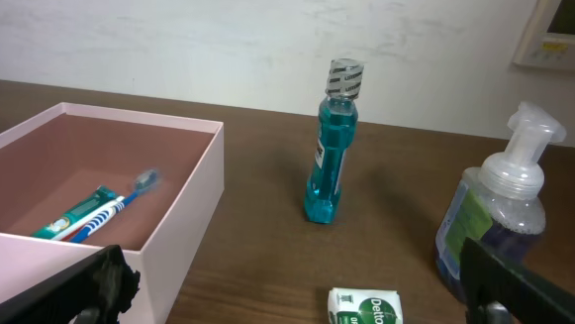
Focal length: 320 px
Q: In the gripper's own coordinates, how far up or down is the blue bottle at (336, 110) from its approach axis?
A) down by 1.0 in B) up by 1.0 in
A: A
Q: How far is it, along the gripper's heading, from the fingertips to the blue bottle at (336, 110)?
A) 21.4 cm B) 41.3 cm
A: A
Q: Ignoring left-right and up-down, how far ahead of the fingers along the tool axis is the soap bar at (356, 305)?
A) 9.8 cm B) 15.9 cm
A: A
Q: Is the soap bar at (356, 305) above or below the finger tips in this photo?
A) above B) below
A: B
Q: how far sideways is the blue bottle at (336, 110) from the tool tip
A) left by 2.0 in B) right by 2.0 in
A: B
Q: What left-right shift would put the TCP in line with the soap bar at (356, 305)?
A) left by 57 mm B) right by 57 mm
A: B
